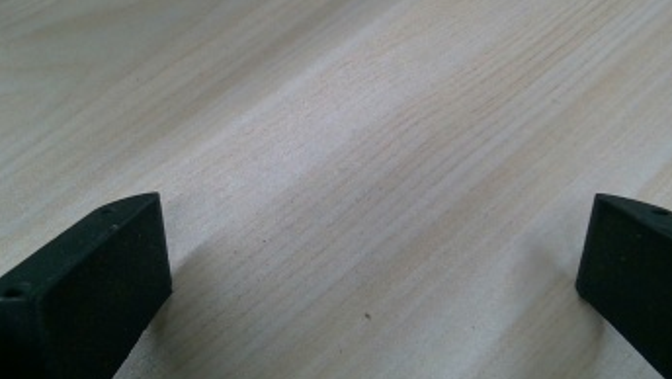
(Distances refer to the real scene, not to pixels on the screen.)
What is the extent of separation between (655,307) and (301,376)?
8.2 centimetres

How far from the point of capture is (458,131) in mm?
147

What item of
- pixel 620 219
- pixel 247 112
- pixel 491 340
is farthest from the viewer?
pixel 247 112

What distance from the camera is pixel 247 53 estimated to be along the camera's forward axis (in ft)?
0.533

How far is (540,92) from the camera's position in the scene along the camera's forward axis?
0.155 m

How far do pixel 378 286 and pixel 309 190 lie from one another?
3.7 cm

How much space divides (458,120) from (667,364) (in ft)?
0.310

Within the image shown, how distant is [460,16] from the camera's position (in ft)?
0.563

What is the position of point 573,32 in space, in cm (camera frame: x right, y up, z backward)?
(9.5, 6.3, -16.8)

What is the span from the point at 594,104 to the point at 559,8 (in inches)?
1.92

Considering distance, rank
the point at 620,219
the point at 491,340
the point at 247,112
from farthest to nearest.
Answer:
the point at 247,112
the point at 491,340
the point at 620,219

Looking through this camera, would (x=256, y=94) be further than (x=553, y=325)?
Yes

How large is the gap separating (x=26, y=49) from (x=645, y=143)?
232mm

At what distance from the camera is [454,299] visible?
12.3 cm

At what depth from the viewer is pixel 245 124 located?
149 millimetres

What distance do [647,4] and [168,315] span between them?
0.713 ft

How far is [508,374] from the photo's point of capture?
0.114 meters

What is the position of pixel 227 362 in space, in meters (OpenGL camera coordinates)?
(-0.030, -0.047, -0.116)

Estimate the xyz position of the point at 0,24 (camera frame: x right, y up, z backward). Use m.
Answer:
(-0.136, 0.067, -0.170)

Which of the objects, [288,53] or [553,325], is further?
[288,53]

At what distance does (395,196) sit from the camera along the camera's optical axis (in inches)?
5.39

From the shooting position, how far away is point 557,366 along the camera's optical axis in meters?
0.115
